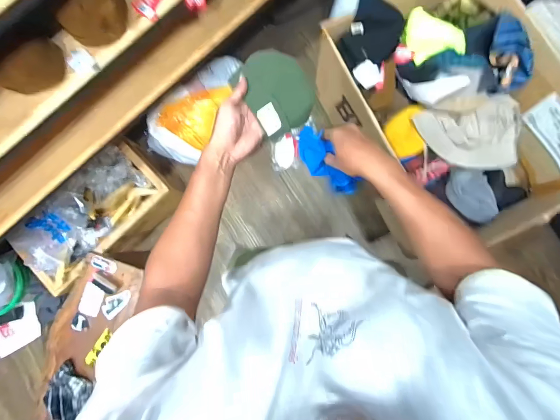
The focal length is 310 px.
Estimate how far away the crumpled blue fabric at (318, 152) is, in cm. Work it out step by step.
Edges: (300, 130), (351, 193)
Real size ≈ 15.5 cm
Size in the image = √((351 − 300)² + (193 − 130)²) = 81 px
Depth = focal length × real size / size in the image = 310 × 15.5 / 81 = 59.3 cm
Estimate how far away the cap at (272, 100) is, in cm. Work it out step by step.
Edges: (252, 53), (302, 126)
Real size ≈ 15.1 cm
Size in the image = √((302 − 252)² + (126 − 53)²) = 88 px
Depth = focal length × real size / size in the image = 310 × 15.1 / 88 = 53.2 cm
